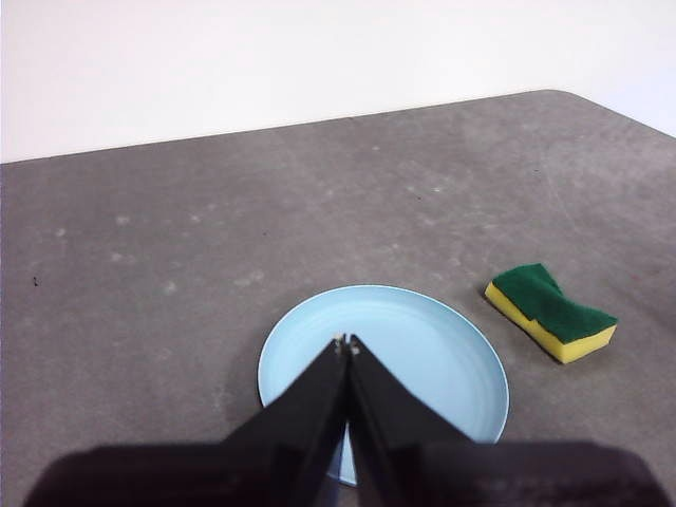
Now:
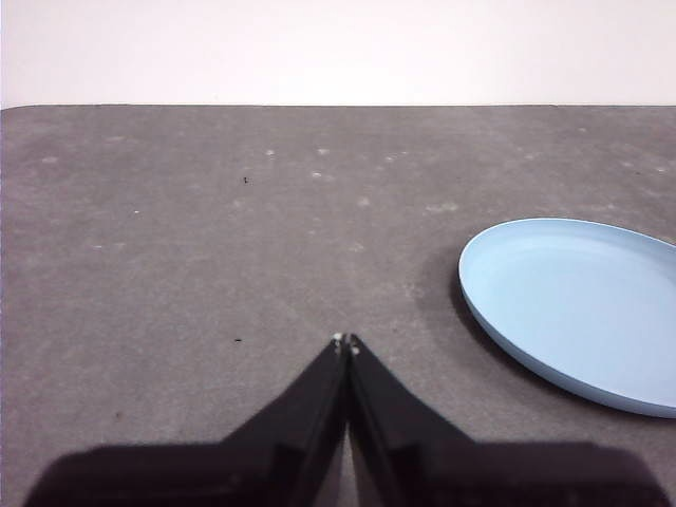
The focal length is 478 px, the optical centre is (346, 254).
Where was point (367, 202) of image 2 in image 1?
[173, 287]
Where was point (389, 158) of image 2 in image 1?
[195, 218]
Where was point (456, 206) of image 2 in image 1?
[262, 273]
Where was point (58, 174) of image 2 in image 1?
out of view
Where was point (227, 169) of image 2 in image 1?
[12, 269]
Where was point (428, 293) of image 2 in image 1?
[236, 396]
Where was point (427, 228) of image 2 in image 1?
[235, 310]
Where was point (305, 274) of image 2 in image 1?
[112, 405]
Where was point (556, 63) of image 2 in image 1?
[347, 80]
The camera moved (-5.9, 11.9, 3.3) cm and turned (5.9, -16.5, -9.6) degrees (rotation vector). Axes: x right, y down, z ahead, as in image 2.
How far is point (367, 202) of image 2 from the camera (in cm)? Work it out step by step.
In image 1: (173, 287)
Lens distortion: small
Corrected for the turn = (173, 287) rotated by (-5.9, 16.5, 9.6) degrees = (309, 317)
Parallax in y = 317 - 202 = 115 px
Pixels from centre = 317 - 254 = 63 px
Depth = (focal length * move down - pixels from centre * move ahead) / parallax = (478 * 11.9 - 63 * 3.3) / 115 = (5688.2 - 207.9) / 115 = 5480.3 / 115 = 47.7 cm
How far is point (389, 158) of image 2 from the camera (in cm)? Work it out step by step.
In image 1: (195, 218)
Lens distortion: small
Corrected for the turn = (195, 218) rotated by (-5.9, 16.5, 9.6) degrees = (341, 256)
Parallax in y = 256 - 158 = 98 px
Pixels from centre = 256 - 254 = 2 px
Depth = (focal length * move down - pixels from centre * move ahead) / parallax = (478 * 11.9 - 2 * 3.3) / 98 = (5688.2 - 6.6) / 98 = 5681.6 / 98 = 58.0 cm
